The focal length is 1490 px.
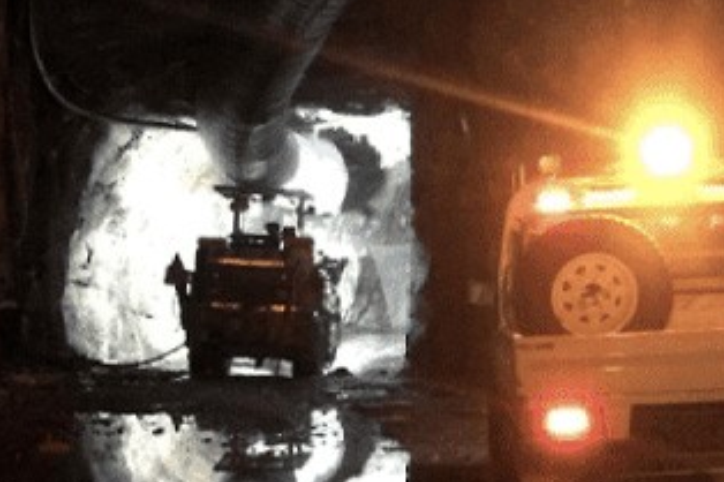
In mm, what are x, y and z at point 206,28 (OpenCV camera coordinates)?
(-2018, -2752, 19252)

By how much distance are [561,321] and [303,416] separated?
7.16 m

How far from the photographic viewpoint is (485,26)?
17.4 meters

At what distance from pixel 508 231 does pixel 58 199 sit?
13.6 meters

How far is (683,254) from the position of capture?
9.27m

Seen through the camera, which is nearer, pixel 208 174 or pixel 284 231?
pixel 284 231

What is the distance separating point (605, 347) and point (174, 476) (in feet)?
14.8

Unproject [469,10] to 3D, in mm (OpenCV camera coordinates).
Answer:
(1301, -2800, 17916)

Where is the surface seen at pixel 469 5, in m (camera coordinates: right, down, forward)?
(1.30, -2.85, 17.88)

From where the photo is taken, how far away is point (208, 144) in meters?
21.1

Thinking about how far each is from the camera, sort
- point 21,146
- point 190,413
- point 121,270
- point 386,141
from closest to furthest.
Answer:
1. point 190,413
2. point 21,146
3. point 121,270
4. point 386,141

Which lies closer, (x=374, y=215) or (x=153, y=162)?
(x=153, y=162)

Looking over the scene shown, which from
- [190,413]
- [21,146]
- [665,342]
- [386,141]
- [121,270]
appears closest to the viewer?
[665,342]

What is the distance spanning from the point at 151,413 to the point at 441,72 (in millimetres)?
6323

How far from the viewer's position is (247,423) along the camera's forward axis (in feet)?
48.0

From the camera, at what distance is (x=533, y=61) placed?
16.4 meters

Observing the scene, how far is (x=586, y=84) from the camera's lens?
15.5 meters

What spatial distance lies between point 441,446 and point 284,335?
24.4ft

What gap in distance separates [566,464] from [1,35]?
39.0ft

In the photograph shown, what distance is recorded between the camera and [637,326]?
8212 mm

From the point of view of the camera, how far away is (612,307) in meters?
8.24

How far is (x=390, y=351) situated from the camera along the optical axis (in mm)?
27648

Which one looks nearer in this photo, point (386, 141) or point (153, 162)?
point (153, 162)
